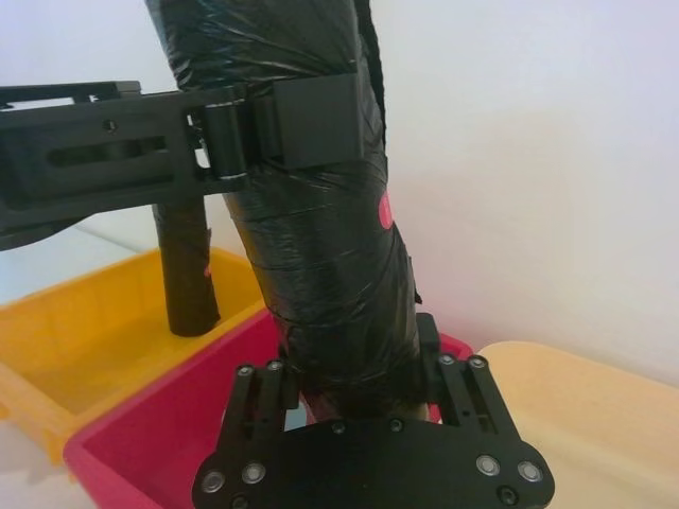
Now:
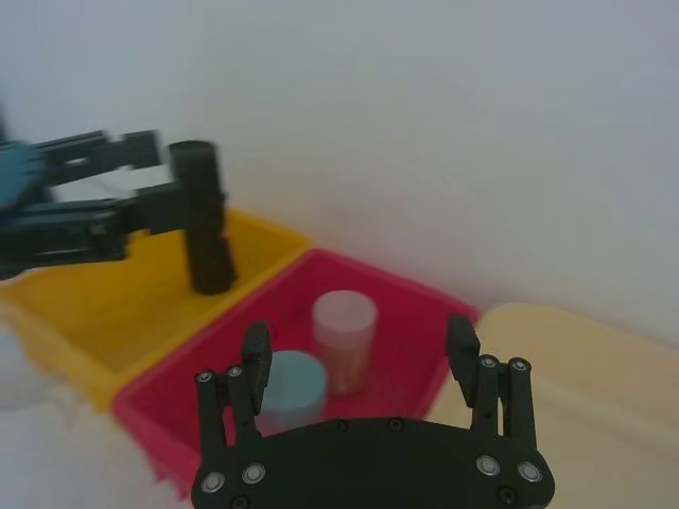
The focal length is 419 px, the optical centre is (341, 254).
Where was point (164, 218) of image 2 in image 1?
moved
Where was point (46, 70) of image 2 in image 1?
hidden
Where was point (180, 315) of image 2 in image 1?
[156, 357]
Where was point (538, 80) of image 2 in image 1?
[520, 112]
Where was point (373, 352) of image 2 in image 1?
hidden
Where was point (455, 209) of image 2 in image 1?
[443, 243]
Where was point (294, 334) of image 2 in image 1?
hidden
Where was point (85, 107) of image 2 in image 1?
hidden
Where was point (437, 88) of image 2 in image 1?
[421, 123]
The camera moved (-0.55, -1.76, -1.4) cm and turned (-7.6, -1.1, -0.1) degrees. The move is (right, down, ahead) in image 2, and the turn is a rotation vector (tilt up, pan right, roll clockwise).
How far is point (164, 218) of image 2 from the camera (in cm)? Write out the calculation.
Match in image 1: it moved, so can't triangulate
Estimated depth ~ 17.3 cm
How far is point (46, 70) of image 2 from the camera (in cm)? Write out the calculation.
Match in image 1: hidden, so can't triangulate
Estimated depth ~ 63.4 cm
